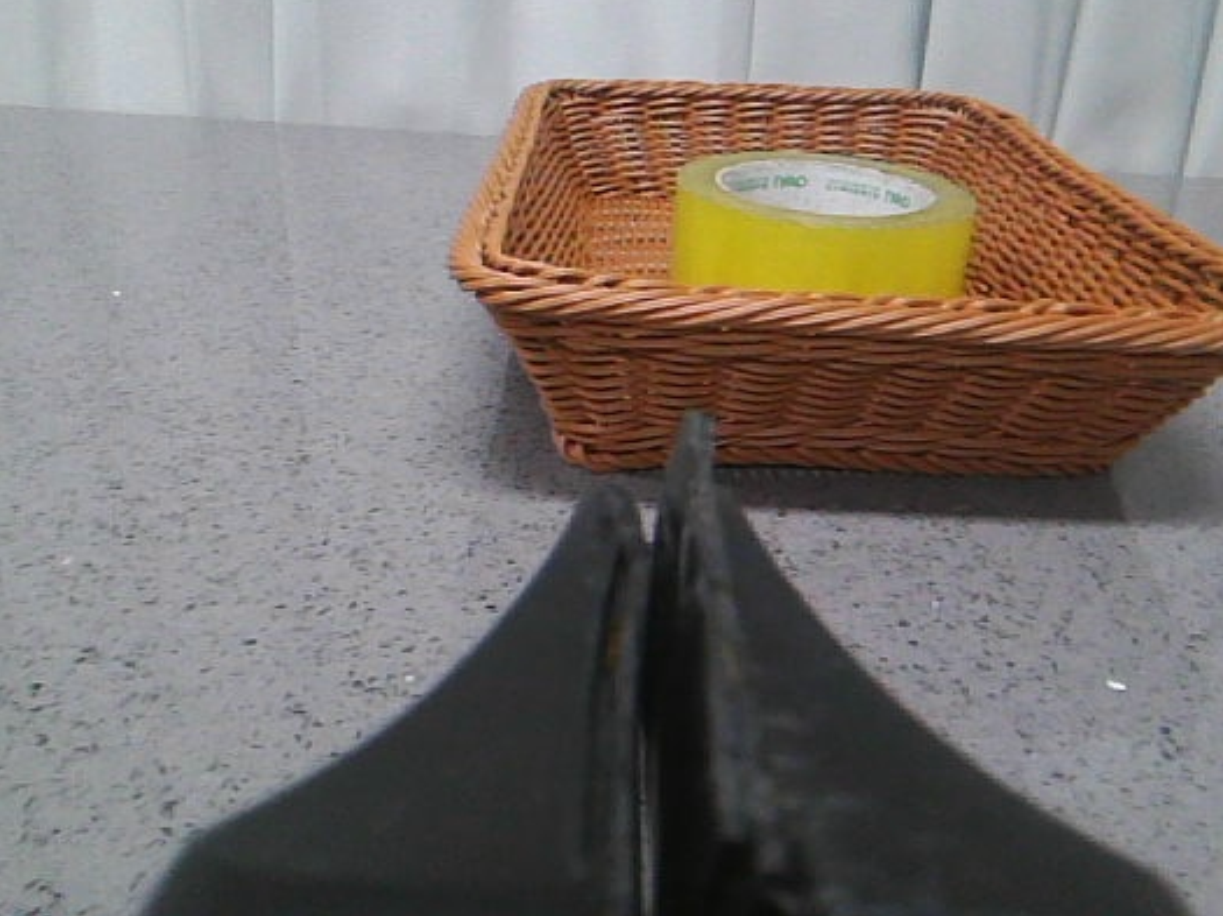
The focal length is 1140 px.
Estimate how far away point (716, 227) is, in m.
0.39
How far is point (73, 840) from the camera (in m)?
0.20
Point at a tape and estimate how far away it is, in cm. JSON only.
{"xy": [767, 220], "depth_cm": 38.0}
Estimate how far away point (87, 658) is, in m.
0.25
